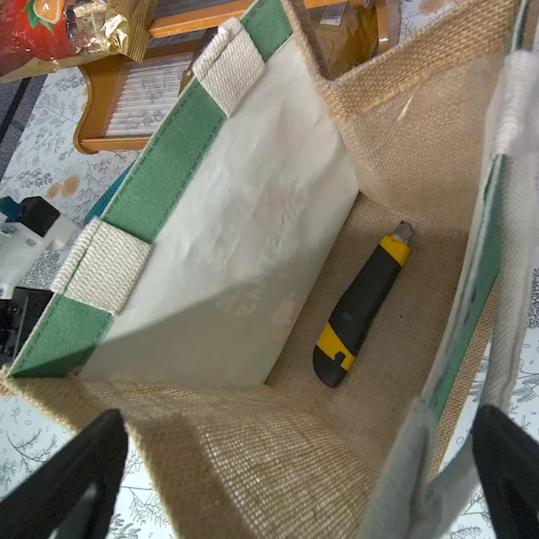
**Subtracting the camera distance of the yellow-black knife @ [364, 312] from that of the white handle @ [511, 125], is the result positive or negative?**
negative

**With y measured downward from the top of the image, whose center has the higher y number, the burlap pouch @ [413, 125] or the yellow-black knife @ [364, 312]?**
the yellow-black knife

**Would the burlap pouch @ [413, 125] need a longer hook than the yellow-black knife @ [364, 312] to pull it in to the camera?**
no

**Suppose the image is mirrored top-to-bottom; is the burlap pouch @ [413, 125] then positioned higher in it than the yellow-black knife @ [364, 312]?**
no

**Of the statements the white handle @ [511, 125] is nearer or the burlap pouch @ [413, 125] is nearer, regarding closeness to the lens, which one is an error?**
the burlap pouch is nearer

